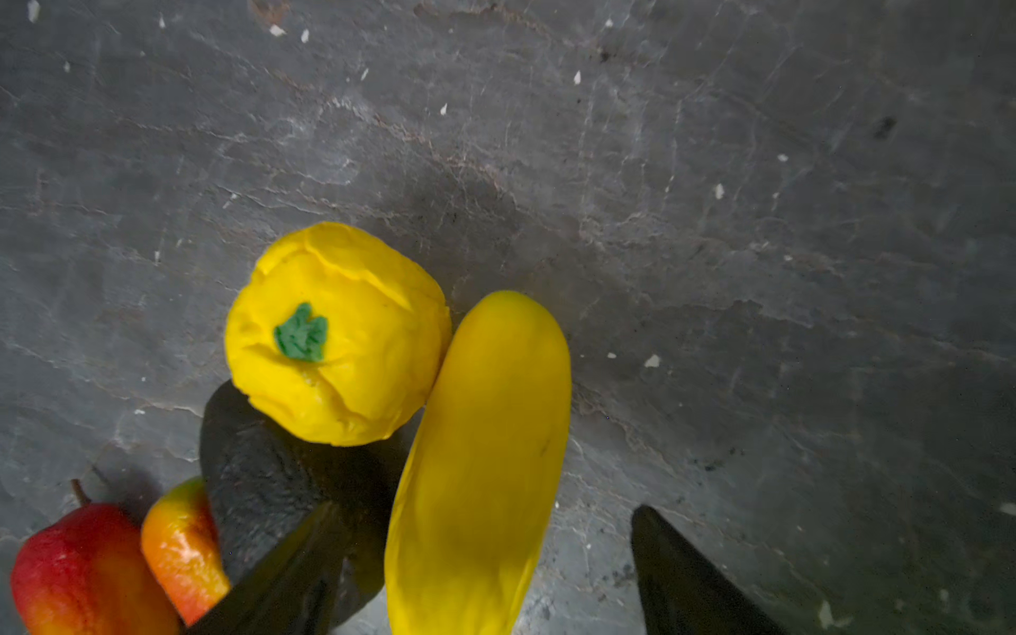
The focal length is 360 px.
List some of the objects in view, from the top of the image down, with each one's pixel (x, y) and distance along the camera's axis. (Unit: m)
1. yellow bell pepper: [335, 335], 0.095 m
2. dark green avocado: [262, 481], 0.119 m
3. yellow bell pepper: [473, 503], 0.095 m
4. orange red mango: [180, 545], 0.128 m

